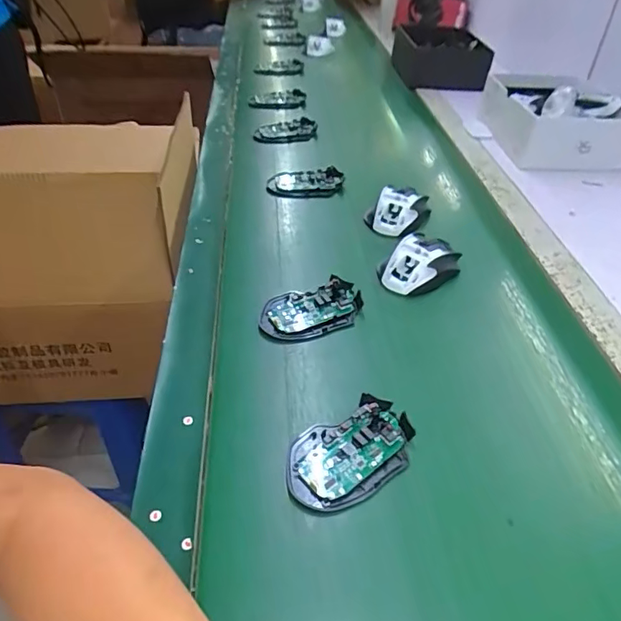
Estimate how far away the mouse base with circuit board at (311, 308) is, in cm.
55.0
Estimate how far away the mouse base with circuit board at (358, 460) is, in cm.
42.0
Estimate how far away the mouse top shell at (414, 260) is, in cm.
61.3
